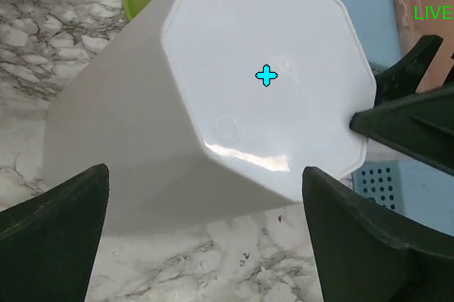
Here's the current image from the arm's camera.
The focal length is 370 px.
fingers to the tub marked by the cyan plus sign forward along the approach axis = 3.1 inches
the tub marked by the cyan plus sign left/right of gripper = right
